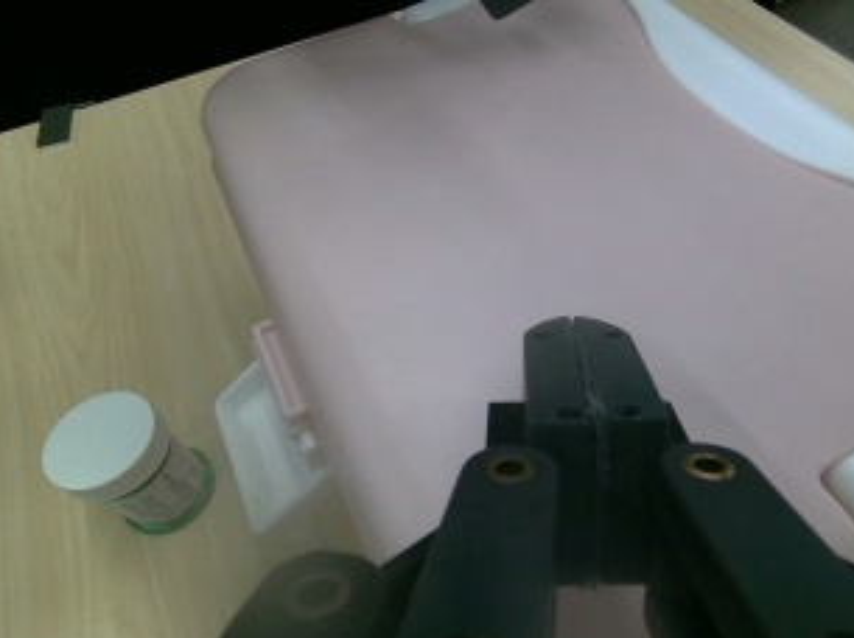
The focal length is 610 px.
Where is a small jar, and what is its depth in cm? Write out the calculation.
Position in the image: (119, 463)
Edges: (68, 411), (184, 521)
Apparent span = √((184 - 68)² + (521 - 411)²) = 160 px
Real span ≈ 6.3 cm
Depth = focal length · real span / apparent span = 610 · 6.3 / 160 = 24.0 cm
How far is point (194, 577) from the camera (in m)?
0.246
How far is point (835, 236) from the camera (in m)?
0.119
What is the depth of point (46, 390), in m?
0.303
